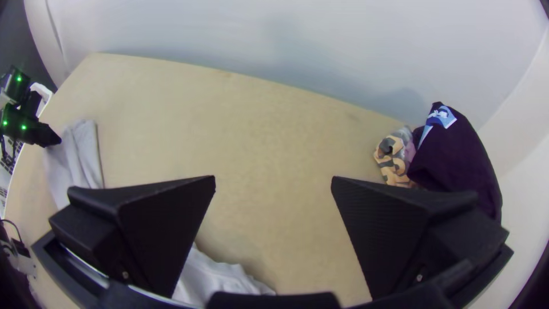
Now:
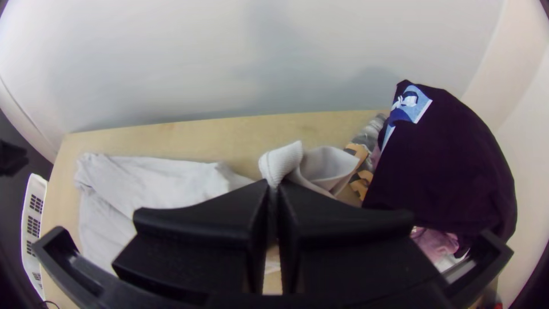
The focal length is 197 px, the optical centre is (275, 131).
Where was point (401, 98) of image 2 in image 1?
[436, 111]
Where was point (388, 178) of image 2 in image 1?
[428, 156]
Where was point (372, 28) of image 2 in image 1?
[421, 58]
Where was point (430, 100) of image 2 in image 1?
[455, 119]
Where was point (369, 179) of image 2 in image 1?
[400, 165]
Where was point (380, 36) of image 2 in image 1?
[424, 67]
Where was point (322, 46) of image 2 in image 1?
[382, 57]
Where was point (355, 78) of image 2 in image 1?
[395, 92]
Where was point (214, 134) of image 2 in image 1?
[273, 95]
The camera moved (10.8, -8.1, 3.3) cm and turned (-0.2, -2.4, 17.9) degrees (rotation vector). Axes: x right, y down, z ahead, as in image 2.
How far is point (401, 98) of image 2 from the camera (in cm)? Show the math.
In image 1: (436, 111)
Lens distortion: too large to triangulate
Depth ≈ 21.5 cm
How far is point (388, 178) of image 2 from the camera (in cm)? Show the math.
In image 1: (428, 156)
Lens distortion: too large to triangulate
Depth ≈ 16.6 cm
